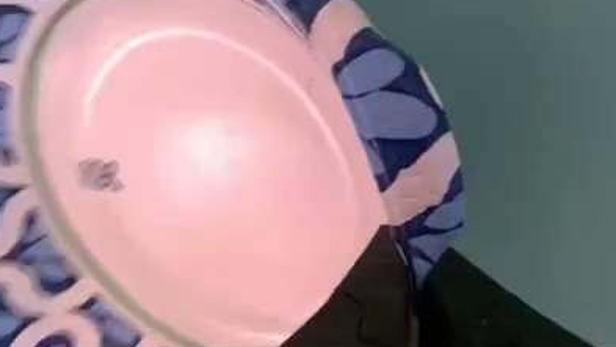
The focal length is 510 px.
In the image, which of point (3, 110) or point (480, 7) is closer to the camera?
point (480, 7)

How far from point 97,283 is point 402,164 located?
11.3 cm

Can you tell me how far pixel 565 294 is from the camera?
0.13 m

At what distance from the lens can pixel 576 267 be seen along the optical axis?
0.12m

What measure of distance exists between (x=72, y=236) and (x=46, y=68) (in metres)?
0.05

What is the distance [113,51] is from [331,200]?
72 millimetres

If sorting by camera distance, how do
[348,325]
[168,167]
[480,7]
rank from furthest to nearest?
[168,167] → [480,7] → [348,325]

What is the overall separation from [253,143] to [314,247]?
32 mm

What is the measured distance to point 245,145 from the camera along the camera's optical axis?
0.451 ft

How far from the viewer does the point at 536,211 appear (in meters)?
0.12

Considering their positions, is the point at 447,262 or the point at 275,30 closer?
the point at 447,262

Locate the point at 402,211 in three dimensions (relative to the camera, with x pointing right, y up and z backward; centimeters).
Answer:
(1.6, -0.6, -8.6)

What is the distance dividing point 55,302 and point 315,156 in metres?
0.09

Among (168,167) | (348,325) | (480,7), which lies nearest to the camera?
(348,325)

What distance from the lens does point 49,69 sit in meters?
0.15

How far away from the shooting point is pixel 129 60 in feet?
0.47

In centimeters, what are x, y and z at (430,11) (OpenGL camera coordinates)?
(2.8, 3.6, -11.1)

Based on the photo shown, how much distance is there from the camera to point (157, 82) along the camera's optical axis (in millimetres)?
141

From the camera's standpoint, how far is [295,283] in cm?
13.9

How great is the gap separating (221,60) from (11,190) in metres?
0.08

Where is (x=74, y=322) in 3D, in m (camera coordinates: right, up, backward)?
(-0.068, -0.044, -0.156)

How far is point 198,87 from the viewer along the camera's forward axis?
5.40 inches

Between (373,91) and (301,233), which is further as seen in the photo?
(301,233)
